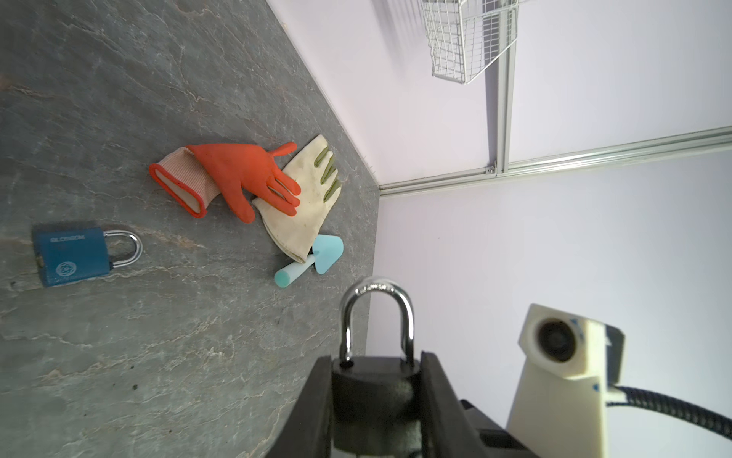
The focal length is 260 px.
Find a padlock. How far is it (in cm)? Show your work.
Pixel: (72, 255)
Edge pixels: (85, 229), (92, 277)
Size in the image = √((92 − 85)² + (277 − 229)²) = 49 px
Real size ≈ 3.6 cm
Depth = focal length × real size / size in the image = 260 × 3.6 / 49 = 19.1 cm
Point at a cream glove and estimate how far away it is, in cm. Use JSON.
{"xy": [311, 169], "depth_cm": 49.5}
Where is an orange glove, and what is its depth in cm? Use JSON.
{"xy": [240, 166], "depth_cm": 32.6}
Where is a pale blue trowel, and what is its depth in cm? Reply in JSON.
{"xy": [329, 244], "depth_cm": 52.4}
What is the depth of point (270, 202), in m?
0.37
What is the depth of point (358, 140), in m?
0.77
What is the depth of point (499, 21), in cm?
44.7
